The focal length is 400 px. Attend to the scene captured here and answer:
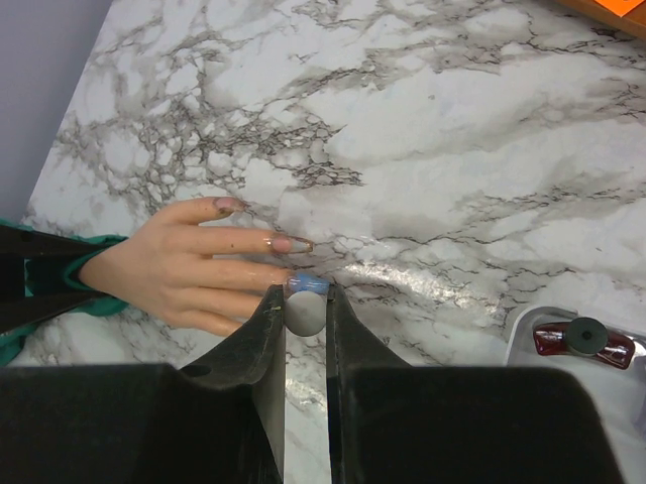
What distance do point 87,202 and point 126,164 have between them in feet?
0.271

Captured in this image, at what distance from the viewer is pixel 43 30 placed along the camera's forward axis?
59.0cm

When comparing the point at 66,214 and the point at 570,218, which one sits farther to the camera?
the point at 66,214

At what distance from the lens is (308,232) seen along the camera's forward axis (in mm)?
319

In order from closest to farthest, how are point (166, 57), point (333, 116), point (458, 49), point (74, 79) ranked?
point (458, 49) → point (333, 116) → point (166, 57) → point (74, 79)

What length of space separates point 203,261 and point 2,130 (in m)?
0.557

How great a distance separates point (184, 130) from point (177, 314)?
10.01 inches

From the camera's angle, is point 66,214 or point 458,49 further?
point 66,214

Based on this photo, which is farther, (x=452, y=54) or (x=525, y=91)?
(x=452, y=54)

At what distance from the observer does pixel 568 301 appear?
21.9cm

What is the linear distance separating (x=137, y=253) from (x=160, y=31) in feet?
1.263

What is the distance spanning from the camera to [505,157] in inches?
10.04

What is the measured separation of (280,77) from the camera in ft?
1.245

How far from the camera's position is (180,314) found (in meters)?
0.259

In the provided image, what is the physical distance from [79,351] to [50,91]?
0.430 m

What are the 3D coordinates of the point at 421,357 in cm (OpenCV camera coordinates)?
(6.1, 7.2, 25.2)

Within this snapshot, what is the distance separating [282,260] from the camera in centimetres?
32.3

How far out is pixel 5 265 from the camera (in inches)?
10.89

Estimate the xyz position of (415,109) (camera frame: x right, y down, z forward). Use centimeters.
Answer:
(6.7, -10.1, 29.7)

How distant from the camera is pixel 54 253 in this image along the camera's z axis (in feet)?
0.949

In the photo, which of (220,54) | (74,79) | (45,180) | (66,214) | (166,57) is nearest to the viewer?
(220,54)

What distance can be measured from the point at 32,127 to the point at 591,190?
735mm

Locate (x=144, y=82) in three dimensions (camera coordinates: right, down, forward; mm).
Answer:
(-234, -209, 507)
